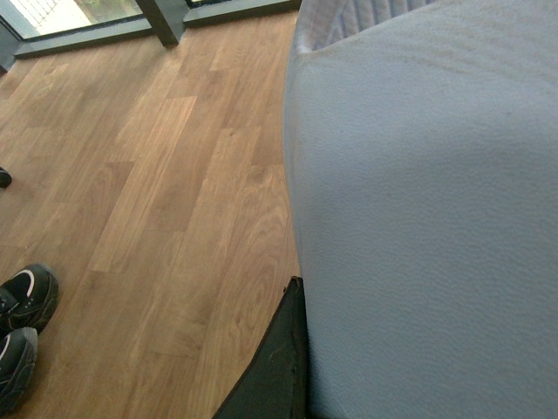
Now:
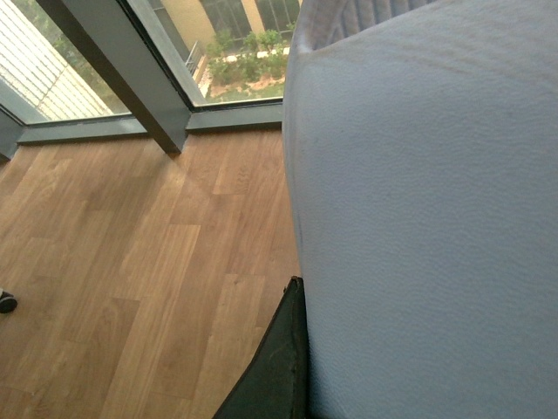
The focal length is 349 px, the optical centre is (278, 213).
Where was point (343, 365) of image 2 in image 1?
on the gripper
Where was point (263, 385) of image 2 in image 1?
on the gripper
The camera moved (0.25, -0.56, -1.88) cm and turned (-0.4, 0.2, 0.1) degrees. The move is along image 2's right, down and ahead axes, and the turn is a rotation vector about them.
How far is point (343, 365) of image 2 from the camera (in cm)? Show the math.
Same point in image 1: it moves with the camera, so can't triangulate
Estimated depth: about 6.7 cm
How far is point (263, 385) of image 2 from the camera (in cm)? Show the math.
Same point in image 1: it moves with the camera, so can't triangulate
Estimated depth: about 6.1 cm
